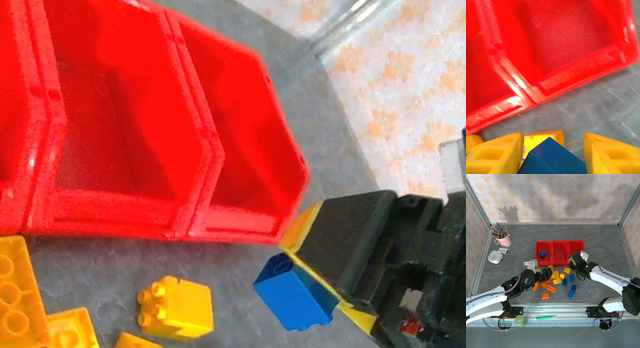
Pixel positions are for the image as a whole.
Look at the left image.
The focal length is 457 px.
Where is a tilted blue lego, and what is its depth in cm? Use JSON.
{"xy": [293, 292], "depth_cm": 26.3}
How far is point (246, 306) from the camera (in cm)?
38.8
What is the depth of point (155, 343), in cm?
31.0
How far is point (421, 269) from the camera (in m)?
0.203
